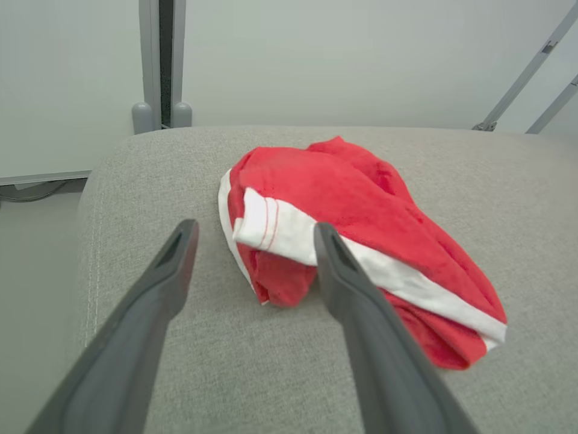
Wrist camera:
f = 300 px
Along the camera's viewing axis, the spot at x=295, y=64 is 62.8 cm out.
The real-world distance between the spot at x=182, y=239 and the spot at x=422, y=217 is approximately 16.4 cm.
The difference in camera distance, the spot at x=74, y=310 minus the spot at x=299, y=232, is 4.2 cm.
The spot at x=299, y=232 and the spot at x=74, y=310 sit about 17.9 cm from each other.
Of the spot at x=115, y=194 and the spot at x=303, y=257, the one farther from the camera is the spot at x=115, y=194.
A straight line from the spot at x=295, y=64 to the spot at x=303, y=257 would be 58.6 cm long.
